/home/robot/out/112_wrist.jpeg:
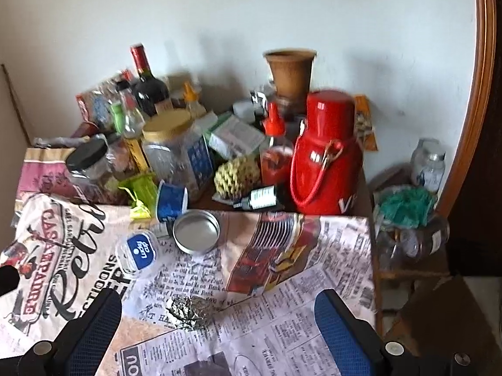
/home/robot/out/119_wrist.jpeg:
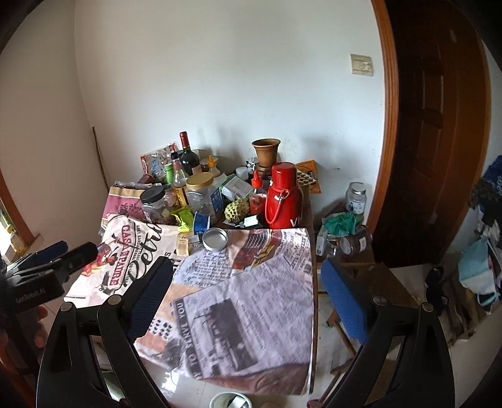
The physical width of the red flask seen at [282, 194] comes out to 9.6 cm.
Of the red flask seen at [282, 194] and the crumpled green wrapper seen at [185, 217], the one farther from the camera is the crumpled green wrapper.
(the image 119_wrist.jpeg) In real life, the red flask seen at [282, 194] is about 18.2 cm long.
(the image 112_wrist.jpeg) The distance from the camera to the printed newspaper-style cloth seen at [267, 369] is 27.7 cm.
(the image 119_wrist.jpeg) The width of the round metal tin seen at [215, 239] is 7.7 cm.
